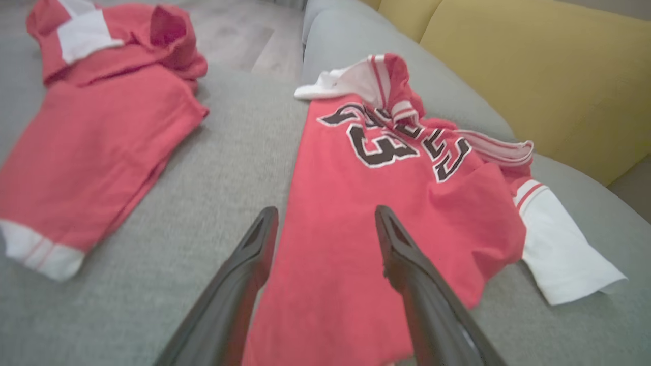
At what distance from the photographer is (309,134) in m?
0.205

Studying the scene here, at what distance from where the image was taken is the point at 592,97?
0.548 meters

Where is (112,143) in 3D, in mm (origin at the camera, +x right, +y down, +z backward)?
(-125, -30, -141)

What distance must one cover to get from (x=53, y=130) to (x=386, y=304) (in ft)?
0.669

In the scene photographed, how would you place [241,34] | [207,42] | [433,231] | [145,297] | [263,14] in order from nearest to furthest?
[145,297] → [433,231] → [207,42] → [241,34] → [263,14]

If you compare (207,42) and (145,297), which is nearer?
(145,297)

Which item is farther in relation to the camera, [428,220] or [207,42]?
[207,42]

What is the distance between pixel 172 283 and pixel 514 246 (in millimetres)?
196

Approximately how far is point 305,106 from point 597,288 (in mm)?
308

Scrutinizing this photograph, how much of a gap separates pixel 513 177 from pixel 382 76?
0.606ft

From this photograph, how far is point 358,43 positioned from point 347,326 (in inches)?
32.33

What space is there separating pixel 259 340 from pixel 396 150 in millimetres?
175

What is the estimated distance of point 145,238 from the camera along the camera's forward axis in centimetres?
12.9

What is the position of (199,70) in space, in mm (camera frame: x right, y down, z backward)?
(-116, -113, -224)

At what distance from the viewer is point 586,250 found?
7.93 inches

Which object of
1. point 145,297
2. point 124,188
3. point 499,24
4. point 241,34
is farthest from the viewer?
point 241,34

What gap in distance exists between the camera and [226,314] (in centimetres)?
6.2

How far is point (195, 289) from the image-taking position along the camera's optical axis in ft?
0.394

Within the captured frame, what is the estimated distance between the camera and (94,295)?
0.107 meters

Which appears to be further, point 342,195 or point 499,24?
point 499,24

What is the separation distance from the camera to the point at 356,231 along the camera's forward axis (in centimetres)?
14.1

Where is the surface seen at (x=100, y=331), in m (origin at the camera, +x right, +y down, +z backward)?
(-0.095, 0.058, -0.099)

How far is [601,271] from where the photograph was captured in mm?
187
